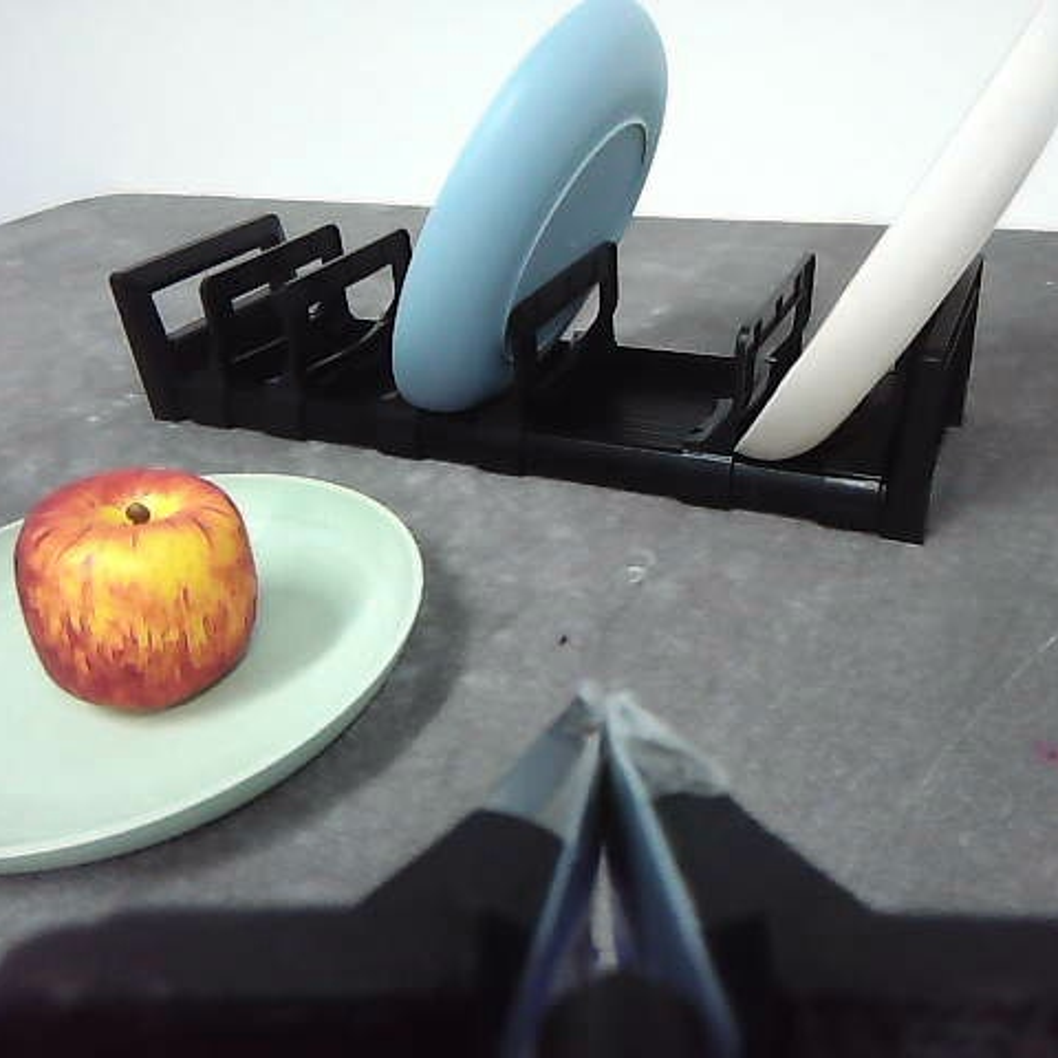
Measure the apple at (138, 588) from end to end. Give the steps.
Physical size ≈ 7.7 cm
Opposite edges: (110, 473), (168, 706)
Size in the image = sqrt((168 - 110)^2 + (706 - 473)^2) = 240 px
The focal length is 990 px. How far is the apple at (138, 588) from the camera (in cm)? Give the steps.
Distance from the camera = focal length * physical size / size in the image = 990 * 7.7 / 240 = 31.8 cm
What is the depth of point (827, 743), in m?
0.299
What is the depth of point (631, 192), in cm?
46.5
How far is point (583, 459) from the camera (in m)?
0.440
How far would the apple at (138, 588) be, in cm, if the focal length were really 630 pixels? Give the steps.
Distance from the camera = focal length * physical size / size in the image = 630 * 7.7 / 240 = 20.2 cm
